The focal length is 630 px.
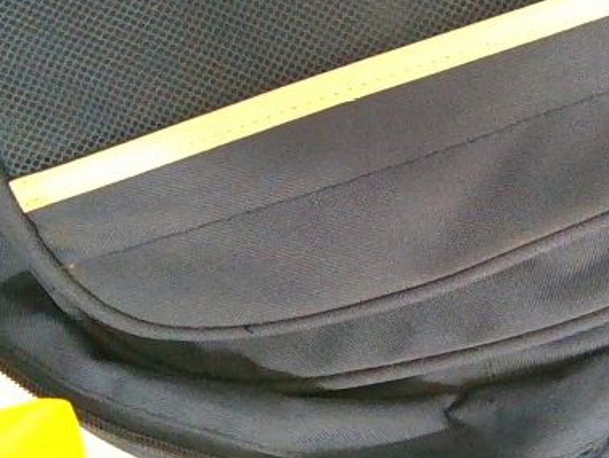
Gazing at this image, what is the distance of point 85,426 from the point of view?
0.650 ft

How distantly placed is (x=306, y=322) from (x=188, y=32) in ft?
0.288

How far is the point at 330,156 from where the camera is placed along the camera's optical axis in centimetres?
17.7

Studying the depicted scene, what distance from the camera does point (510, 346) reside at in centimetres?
19.3

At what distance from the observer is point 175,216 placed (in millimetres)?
186

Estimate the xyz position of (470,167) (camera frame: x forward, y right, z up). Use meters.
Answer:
(0.175, 0.047, 0.017)

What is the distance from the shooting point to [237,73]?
17.8 centimetres

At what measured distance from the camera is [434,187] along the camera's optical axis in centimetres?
17.7

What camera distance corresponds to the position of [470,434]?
200 millimetres

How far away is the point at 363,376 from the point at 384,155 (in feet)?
0.234

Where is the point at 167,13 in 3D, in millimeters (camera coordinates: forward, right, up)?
(177, -37, 60)

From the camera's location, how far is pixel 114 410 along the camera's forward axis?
196 mm

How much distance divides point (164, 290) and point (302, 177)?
2.04 inches

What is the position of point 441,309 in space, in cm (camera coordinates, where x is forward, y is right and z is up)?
(19.1, 4.2, -2.4)

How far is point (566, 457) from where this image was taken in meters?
0.191

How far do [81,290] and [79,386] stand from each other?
0.030 m

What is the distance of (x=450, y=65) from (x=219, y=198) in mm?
75

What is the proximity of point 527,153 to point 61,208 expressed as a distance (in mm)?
133
